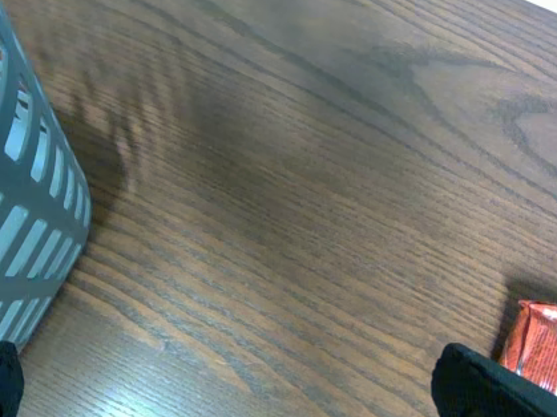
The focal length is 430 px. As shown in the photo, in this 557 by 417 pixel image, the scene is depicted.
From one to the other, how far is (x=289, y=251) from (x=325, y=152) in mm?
74

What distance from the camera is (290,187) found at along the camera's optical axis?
0.962ft

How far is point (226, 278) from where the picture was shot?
272 millimetres

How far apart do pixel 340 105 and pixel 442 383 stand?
24.3cm

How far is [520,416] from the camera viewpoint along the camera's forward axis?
0.074m

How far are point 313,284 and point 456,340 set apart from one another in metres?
0.099

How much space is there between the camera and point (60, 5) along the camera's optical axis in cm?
29.3

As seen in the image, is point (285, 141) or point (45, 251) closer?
point (45, 251)

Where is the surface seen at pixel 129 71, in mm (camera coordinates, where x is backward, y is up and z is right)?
(-291, 96, -103)

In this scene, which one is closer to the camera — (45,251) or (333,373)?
(45,251)

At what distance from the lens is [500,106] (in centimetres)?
33.5

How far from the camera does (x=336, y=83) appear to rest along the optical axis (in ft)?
1.040

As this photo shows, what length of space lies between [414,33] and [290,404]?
277 mm

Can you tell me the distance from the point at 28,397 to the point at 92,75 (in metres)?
0.212

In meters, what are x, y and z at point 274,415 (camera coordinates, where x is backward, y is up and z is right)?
(-0.261, -0.125, -0.003)

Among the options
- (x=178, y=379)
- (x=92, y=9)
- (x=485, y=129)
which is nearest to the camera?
(x=178, y=379)

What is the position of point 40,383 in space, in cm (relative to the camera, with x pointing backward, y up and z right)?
(-23.9, -10.4, -14.1)

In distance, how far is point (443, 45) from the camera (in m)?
0.339

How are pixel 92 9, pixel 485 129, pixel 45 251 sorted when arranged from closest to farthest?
pixel 45 251
pixel 92 9
pixel 485 129

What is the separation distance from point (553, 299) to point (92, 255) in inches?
11.98

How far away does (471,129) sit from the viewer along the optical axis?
1.072ft

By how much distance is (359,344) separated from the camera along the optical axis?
0.916 feet

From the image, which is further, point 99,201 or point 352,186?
point 352,186
